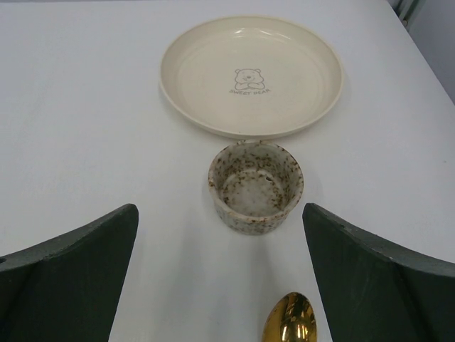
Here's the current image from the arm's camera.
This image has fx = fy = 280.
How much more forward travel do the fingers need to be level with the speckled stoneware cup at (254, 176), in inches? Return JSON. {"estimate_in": 3}
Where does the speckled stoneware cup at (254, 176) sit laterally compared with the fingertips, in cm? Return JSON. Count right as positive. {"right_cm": 3}
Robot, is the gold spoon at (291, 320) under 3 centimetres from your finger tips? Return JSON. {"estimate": false}
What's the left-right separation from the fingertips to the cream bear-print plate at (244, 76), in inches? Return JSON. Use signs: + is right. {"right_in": 1}
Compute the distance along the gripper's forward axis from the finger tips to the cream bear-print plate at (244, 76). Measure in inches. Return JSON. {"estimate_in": 9}
